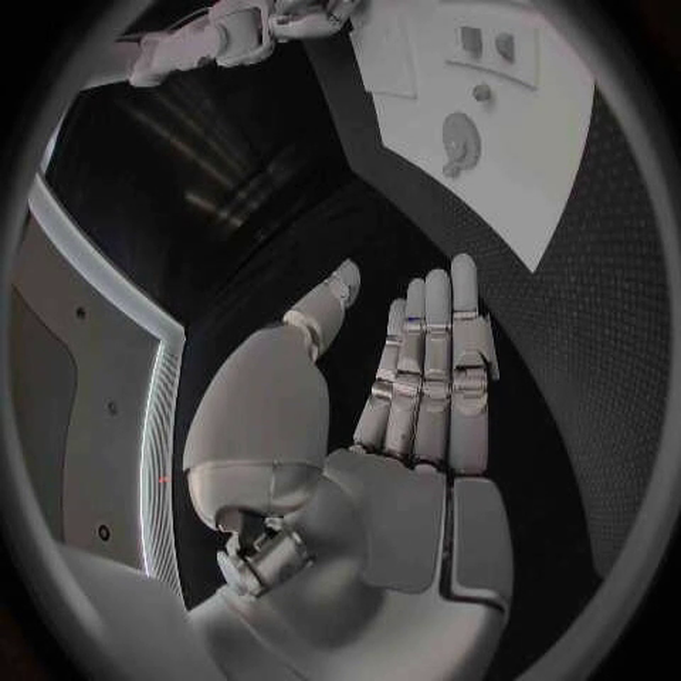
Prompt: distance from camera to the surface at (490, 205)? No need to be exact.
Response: I'd say 18 centimetres.

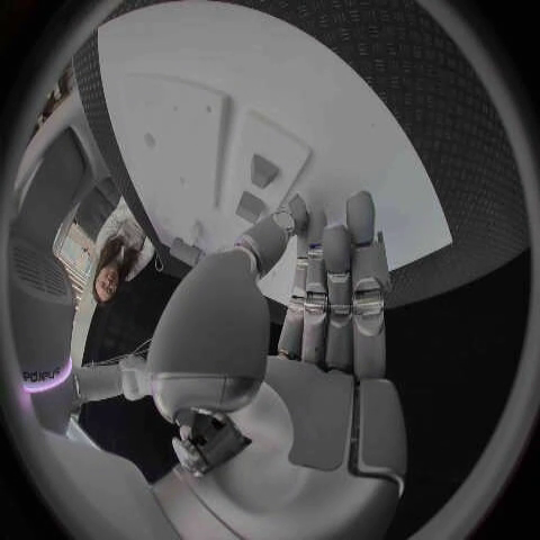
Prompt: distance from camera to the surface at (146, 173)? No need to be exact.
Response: I'd say 14 centimetres.

